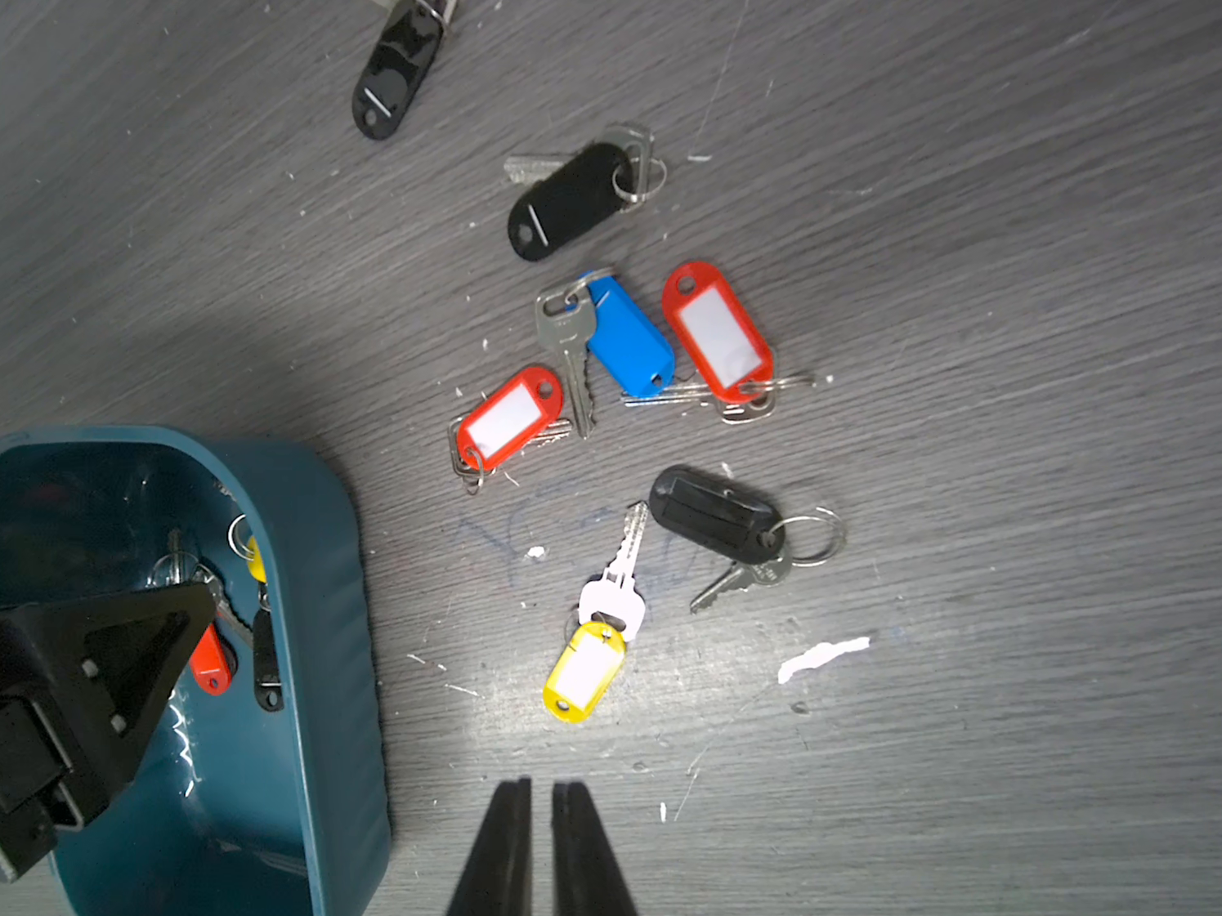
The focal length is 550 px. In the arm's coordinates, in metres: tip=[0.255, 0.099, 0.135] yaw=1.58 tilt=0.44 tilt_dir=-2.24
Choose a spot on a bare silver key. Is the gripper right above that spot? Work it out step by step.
Bare silver key: at (610, 600)
Spot straight below the gripper: (674, 571)
Gap right in the picture: about -0.025 m
Gap up in the picture: about -0.014 m
Picture right, in the arm's axes = (cos(yaw), sin(yaw)) = (cos(1.58), sin(1.58)) = (-0.009, 1.000)
Picture up, in the arm's axes = (-sin(yaw), cos(yaw)) = (-1.000, -0.009)
Move = gap right * picture right + gap up * picture up = -0.025 * (-0.009, 1.000) + (-0.014) * (-1.000, -0.009) = (0.014, -0.025) m
Target = tip + move = (0.255, 0.099) + (0.014, -0.025) = (0.269, 0.074) m
Distance to move = sqrt(0.014^2 + (-0.025)^2) = 0.029 m
Lined up (within 0.02 m)? 0.029 >= 0.02, so no
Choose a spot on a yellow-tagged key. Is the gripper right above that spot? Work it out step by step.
Yellow-tagged key: at (588, 665)
Spot straight below the gripper: (674, 571)
Gap right in the picture: about -0.032 m
Gap up in the picture: about -0.040 m
Picture right, in the arm's axes = (cos(yaw), sin(yaw)) = (cos(1.58), sin(1.58)) = (-0.009, 1.000)
Picture up, in the arm's axes = (-sin(yaw), cos(yaw)) = (-1.000, -0.009)
Move = gap right * picture right + gap up * picture up = -0.032 * (-0.009, 1.000) + (-0.040) * (-1.000, -0.009) = (0.040, -0.032) m
Target = tip + move = (0.255, 0.099) + (0.040, -0.032) = (0.295, 0.067) m
Distance to move = sqrt(0.040^2 + (-0.032)^2) = 0.051 m
Lined up (within 0.02 m)? 0.051 >= 0.02, so no
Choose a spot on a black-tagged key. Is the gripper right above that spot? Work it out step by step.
Black-tagged key: at (703, 508)
Spot straight below the gripper: (674, 571)
Gap right in the picture: about 0.010 m
Gap up in the picture: about 0.025 m
Picture right, in the arm's axes = (cos(yaw), sin(yaw)) = (cos(1.58), sin(1.58)) = (-0.009, 1.000)
Picture up, in the arm's axes = (-sin(yaw), cos(yaw)) = (-1.000, -0.009)
Move = gap right * picture right + gap up * picture up = 0.010 * (-0.009, 1.000) + 0.025 * (-1.000, -0.009) = (-0.025, 0.010) m
Target = tip + move = (0.255, 0.099) + (-0.025, 0.010) = (0.230, 0.109) m
Distance to move = sqrt((-0.025)^2 + 0.010^2) = 0.027 m
Lined up (within 0.02 m)? 0.027 >= 0.02, so no
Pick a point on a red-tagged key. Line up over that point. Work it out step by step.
Red-tagged key: at (703, 311)
Spot straight below the gripper: (674, 571)
Gap right in the picture: about 0.007 m
Gap up in the picture: about 0.090 m
Picture right, in the arm's axes = (cos(yaw), sin(yaw)) = (cos(1.58), sin(1.58)) = (-0.009, 1.000)
Picture up, in the arm's axes = (-sin(yaw), cos(yaw)) = (-1.000, -0.009)
Move = gap right * picture right + gap up * picture up = 0.007 * (-0.009, 1.000) + 0.090 * (-1.000, -0.009) = (-0.090, 0.006) m
Target = tip + move = (0.255, 0.099) + (-0.090, 0.006) = (0.165, 0.105) m
Distance to move = sqrt((-0.090)^2 + 0.006^2) = 0.090 m
Already lined up (within 0.02 m)? 0.090 >= 0.02, so no
